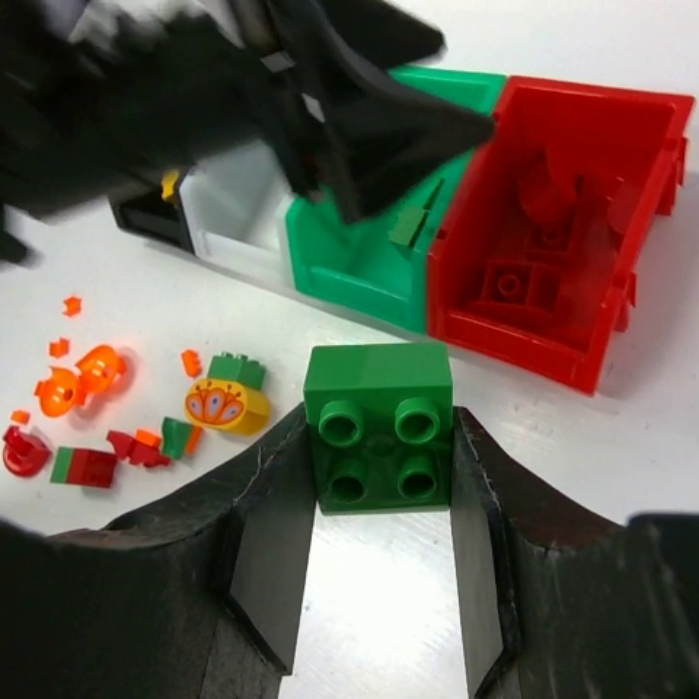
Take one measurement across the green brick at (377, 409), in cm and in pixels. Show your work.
Real size ~ 4.0 cm
Endpoints: (376, 344), (381, 511)
Size in the image = sqrt((381 - 376)**2 + (511 - 344)**2) = 167 px
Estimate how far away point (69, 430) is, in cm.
55.1
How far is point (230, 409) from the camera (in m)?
0.445
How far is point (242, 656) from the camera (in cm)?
8.0
